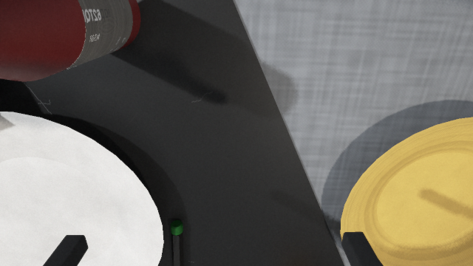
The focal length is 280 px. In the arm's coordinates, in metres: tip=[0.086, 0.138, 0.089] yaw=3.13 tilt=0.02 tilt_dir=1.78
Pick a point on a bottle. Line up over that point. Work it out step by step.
Bottle: at (61, 34)
Where the gripper would land: (224, 130)
Gap right in the picture ≈ -0.051 m
Gap up in the picture ≈ 0.075 m
Picture right, in the arm's axes = (cos(yaw), sin(yaw)) = (cos(3.13), sin(3.13)) = (-1.000, 0.012)
Picture up, in the arm's axes = (-sin(yaw), cos(yaw)) = (-0.012, -1.000)
Move = gap right × picture right + gap up × picture up = -0.051 × (-1.000, 0.012) + 0.075 × (-0.012, -1.000) = (0.050, -0.076) m
Target = tip + move = (0.086, 0.138) + (0.050, -0.076) = (0.136, 0.062) m
Distance to move = √(0.050² + (-0.076)²) = 0.091 m
Lined up already (within 0.02 m)? 0.091 ≥ 0.02, so no
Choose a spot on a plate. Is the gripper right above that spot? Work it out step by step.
Plate: at (70, 198)
Where the gripper would land: (224, 130)
Gap right in the picture ≈ -0.125 m
Gap up in the picture ≈ -0.056 m
Picture right, in the arm's axes = (cos(yaw), sin(yaw)) = (cos(3.13), sin(3.13)) = (-1.000, 0.012)
Picture up, in the arm's axes = (-sin(yaw), cos(yaw)) = (-0.012, -1.000)
Move = gap right × picture right + gap up × picture up = -0.125 × (-1.000, 0.012) + (-0.056) × (-0.012, -1.000) = (0.126, 0.054) m
Target = tip + move = (0.086, 0.138) + (0.126, 0.054) = (0.212, 0.192) m
Distance to move = √(0.126² + 0.054²) = 0.137 m
Lined up (within 0.02 m)? 0.137 ≥ 0.02, so no
